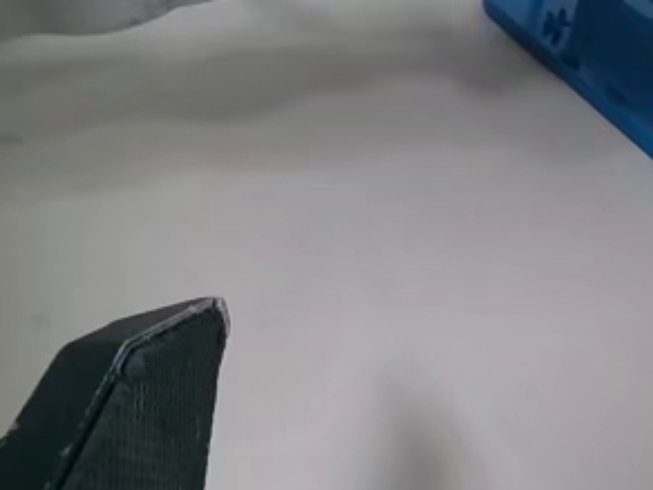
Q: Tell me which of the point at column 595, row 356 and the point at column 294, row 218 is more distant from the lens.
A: point at column 294, row 218
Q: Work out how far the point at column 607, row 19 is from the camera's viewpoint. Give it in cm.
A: 24.9
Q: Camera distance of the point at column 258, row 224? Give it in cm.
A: 21.9
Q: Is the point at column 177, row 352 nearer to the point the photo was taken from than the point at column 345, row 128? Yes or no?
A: yes
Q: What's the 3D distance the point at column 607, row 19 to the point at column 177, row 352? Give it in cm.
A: 19.9
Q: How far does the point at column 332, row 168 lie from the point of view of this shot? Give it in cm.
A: 23.6
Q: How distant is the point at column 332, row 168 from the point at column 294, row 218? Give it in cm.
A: 2.2
